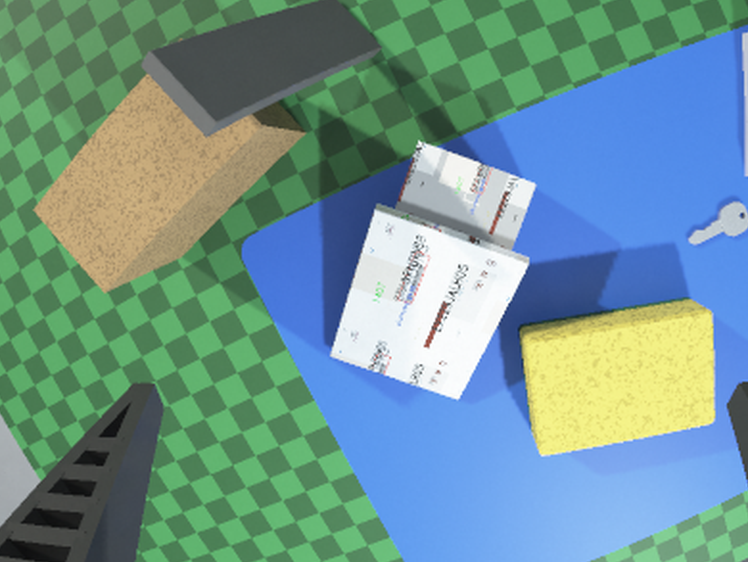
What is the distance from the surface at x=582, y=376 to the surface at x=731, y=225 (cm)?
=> 13.8 centimeters
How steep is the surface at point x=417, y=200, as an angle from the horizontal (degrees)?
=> 0 degrees
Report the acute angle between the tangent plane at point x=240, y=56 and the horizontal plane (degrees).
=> 61 degrees
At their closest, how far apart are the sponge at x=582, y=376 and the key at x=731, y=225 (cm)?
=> 3.4 centimeters
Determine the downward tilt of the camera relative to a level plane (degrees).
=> 78 degrees
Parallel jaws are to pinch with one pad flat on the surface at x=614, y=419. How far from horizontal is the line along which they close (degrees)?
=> 90 degrees
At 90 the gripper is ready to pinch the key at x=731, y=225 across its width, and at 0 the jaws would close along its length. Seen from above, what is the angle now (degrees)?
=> 27 degrees
